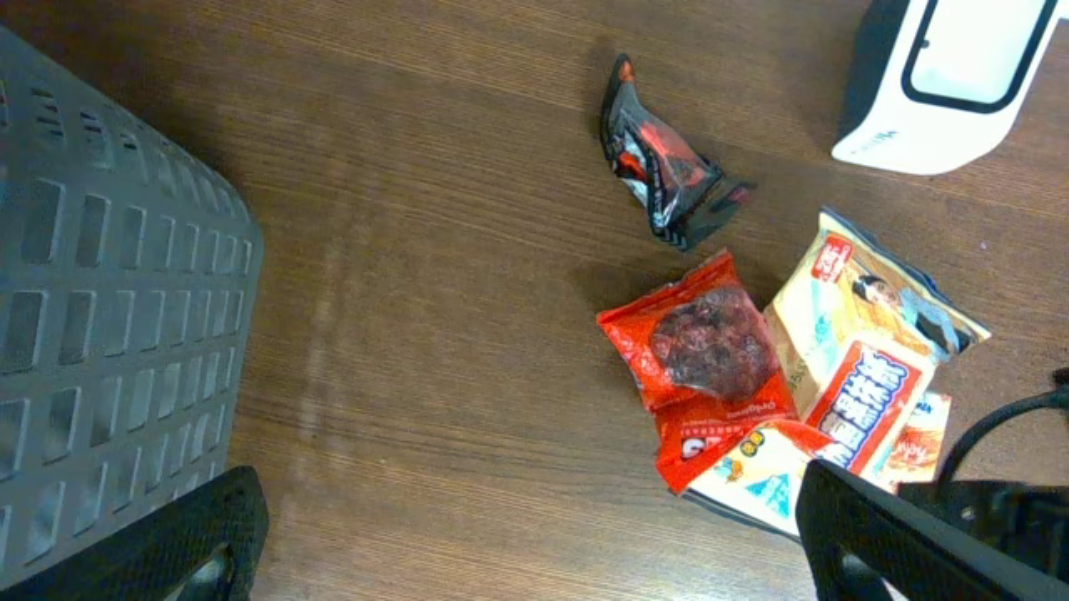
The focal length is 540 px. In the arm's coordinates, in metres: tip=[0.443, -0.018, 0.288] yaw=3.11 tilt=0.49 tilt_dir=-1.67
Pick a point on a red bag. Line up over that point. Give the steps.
Red bag: pixel (689, 334)
Spot straight below the gripper: (519, 360)
Offset right in the image ≈ 0.108 m
Offset up in the image ≈ 0.020 m
Image right, in the arm's axes = (cos(yaw), sin(yaw)) = (cos(3.11), sin(3.11)) = (-1.000, 0.032)
Image up, in the arm's axes = (-sin(yaw), cos(yaw)) = (-0.032, -1.000)
Move = offset right · image right + offset up · image up = 0.108 · (-1.000, 0.032) + 0.020 · (-0.032, -1.000) = (-0.109, -0.017) m
Goal = tip + move = (0.443, -0.018) + (-0.109, -0.017) = (0.334, -0.035) m
Length of the move = √((-0.109)² + (-0.017)²) = 0.110 m
Lined up before the move (within 0.02 m)? 0.110 ≥ 0.02, so no
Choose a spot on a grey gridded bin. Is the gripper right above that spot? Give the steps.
Grey gridded bin: pixel (131, 249)
Spot straight below the gripper: (519, 360)
Offset right in the image ≈ -0.162 m
Offset up in the image ≈ 0.058 m
Image right, in the arm's axes = (cos(yaw), sin(yaw)) = (cos(3.11), sin(3.11)) = (-1.000, 0.032)
Image up, in the arm's axes = (-sin(yaw), cos(yaw)) = (-0.032, -1.000)
Move = offset right · image right + offset up · image up = -0.162 · (-1.000, 0.032) + 0.058 · (-0.032, -1.000) = (0.160, -0.063) m
Goal = tip + move = (0.443, -0.018) + (0.160, -0.063) = (0.603, -0.081) m
Length of the move = √(0.160² + (-0.063)²) = 0.172 m
Lined up (within 0.02 m)? 0.172 ≥ 0.02, so no
